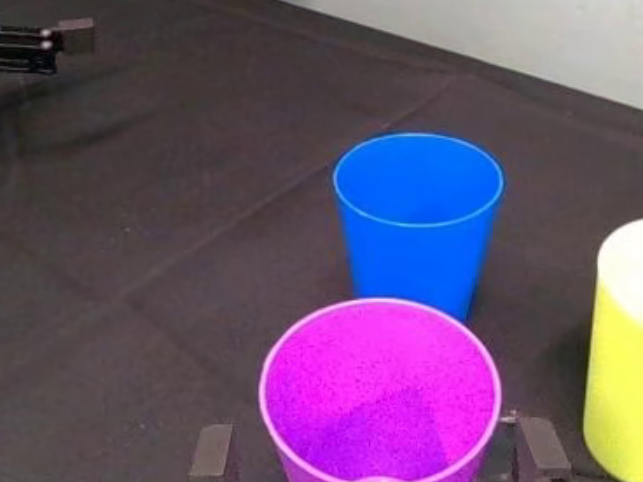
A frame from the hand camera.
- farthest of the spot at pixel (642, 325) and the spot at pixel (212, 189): The spot at pixel (212, 189)
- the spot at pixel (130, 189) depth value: 16.1 in
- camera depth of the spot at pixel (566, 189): 15.3 in
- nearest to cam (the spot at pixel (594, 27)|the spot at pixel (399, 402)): The spot at pixel (399, 402)
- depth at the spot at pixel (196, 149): 17.4 in
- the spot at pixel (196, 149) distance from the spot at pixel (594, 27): 19.3 in
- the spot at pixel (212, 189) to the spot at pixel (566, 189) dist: 8.0 in
